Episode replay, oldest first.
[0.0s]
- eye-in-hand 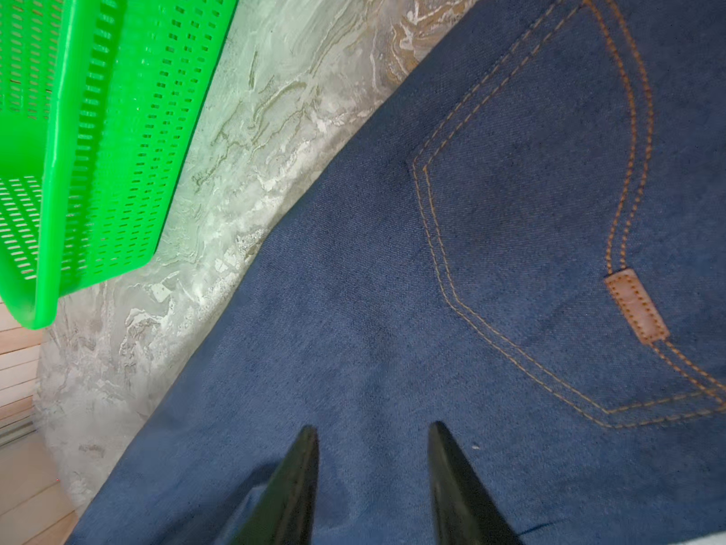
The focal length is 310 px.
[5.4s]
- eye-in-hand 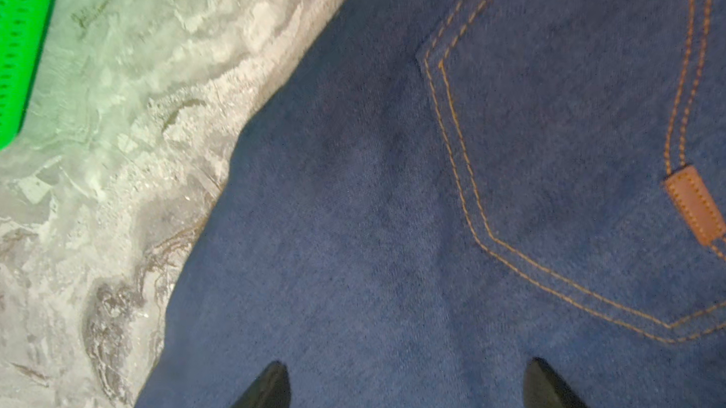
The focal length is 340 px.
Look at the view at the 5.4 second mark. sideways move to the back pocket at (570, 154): 64 mm to the right
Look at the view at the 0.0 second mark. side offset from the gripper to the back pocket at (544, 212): 77 mm to the right
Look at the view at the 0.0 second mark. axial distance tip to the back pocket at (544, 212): 66 mm
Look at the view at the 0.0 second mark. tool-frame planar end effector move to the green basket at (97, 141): 162 mm to the left, then 68 mm up
